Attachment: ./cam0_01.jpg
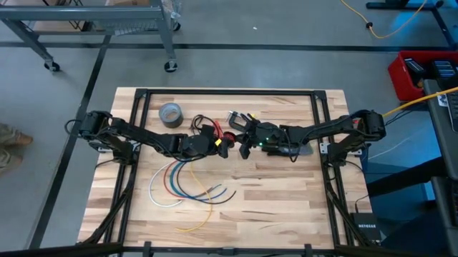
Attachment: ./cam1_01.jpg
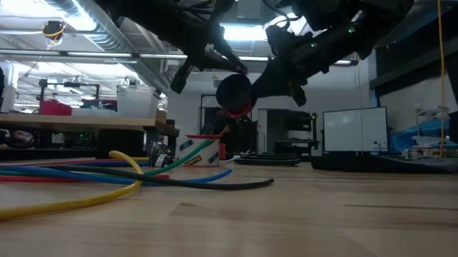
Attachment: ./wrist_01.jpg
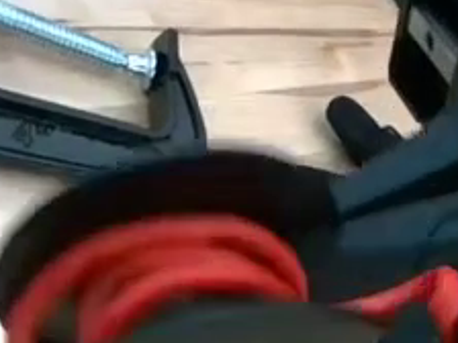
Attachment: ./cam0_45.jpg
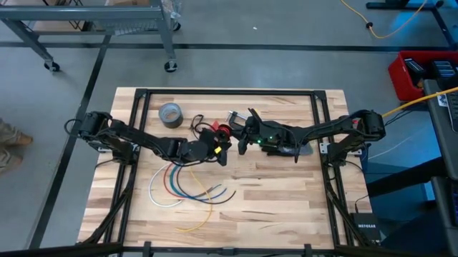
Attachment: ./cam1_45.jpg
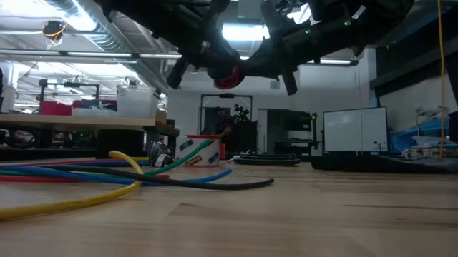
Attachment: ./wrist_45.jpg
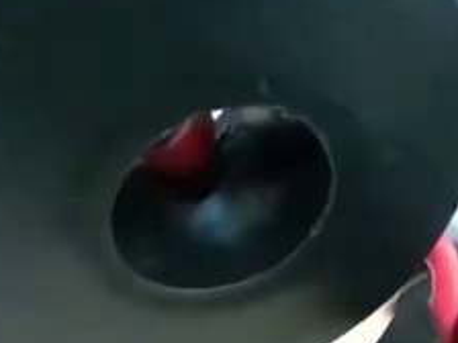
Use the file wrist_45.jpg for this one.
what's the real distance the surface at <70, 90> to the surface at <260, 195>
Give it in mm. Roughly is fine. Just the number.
31

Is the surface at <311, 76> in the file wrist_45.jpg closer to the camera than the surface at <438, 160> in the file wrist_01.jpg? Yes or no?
Yes

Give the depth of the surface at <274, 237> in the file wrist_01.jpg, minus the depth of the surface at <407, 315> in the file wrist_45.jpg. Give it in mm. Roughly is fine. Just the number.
35

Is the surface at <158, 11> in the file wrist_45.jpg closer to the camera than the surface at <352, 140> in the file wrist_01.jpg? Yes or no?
Yes

